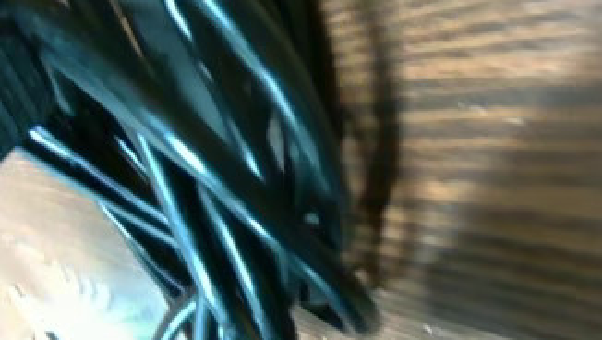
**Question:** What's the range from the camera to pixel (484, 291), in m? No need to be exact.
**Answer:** 0.08 metres

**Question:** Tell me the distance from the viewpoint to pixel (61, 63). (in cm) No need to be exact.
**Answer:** 8 centimetres

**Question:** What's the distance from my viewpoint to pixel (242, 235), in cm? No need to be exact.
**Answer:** 9 centimetres

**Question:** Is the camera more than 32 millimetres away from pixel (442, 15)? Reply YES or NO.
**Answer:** YES

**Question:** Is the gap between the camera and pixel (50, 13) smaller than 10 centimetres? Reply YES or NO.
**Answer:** YES

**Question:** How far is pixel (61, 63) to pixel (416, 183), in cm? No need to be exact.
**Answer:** 5 centimetres

